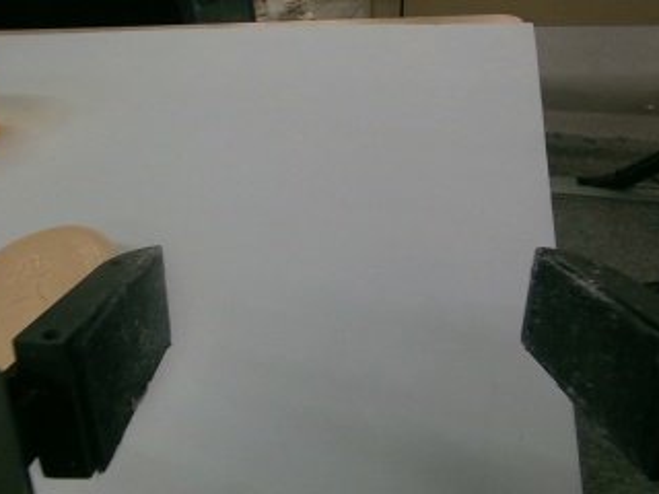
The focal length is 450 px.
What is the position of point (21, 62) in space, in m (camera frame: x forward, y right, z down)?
(0.468, -0.335, -0.201)

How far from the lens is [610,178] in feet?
3.928

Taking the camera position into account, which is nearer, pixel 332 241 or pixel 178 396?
pixel 178 396

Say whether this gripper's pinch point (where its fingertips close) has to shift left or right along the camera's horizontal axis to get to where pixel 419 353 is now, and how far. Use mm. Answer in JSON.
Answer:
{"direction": "right", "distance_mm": 25}

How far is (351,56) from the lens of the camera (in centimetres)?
35.9

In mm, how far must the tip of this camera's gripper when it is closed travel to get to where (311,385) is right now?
46

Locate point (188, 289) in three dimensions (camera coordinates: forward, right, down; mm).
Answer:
(177, -57, 17)

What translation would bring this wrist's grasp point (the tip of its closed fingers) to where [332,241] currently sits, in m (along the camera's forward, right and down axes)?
(0.078, -0.003, -0.011)

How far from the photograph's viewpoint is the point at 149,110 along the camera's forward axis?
0.324 meters

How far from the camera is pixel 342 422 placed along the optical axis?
0.428 feet

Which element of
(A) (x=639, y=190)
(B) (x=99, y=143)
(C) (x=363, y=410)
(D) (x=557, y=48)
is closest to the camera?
(C) (x=363, y=410)

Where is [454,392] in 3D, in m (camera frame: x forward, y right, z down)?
(0.135, 0.037, 0.043)

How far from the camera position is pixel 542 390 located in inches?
5.25

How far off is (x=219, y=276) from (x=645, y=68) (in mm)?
1987

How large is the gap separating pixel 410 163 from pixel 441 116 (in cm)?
5.6

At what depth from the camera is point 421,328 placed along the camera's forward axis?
0.503ft

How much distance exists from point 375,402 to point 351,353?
0.019 meters

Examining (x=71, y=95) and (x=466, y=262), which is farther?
(x=71, y=95)

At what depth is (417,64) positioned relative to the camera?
13.02 inches

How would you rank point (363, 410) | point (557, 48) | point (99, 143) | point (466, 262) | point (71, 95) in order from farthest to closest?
point (557, 48), point (71, 95), point (99, 143), point (466, 262), point (363, 410)

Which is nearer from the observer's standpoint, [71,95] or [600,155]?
[71,95]

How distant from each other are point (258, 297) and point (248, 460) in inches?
2.42

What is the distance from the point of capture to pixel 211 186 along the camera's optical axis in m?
0.233

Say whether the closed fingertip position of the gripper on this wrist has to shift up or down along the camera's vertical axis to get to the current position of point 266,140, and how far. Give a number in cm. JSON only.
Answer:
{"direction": "up", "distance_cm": 7.2}

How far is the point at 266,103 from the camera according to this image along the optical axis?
307 mm

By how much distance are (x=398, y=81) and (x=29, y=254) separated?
248mm

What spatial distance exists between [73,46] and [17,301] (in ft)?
1.537
